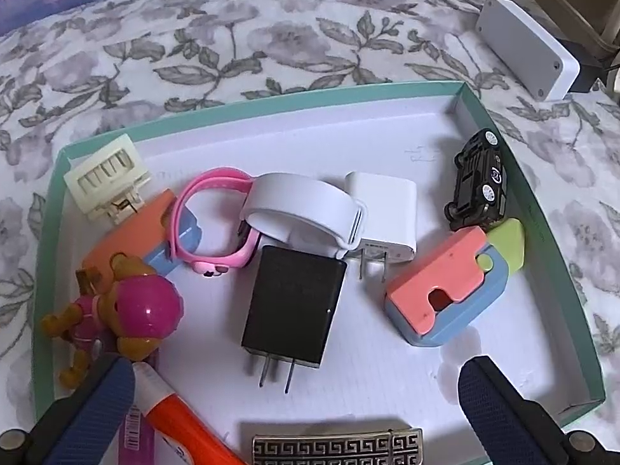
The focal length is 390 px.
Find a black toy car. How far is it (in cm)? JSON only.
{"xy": [478, 200], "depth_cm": 19.7}
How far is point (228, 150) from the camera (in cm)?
25.4
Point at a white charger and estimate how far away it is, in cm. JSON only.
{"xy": [389, 197], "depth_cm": 20.3}
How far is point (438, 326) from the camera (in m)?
0.178
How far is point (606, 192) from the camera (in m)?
0.237
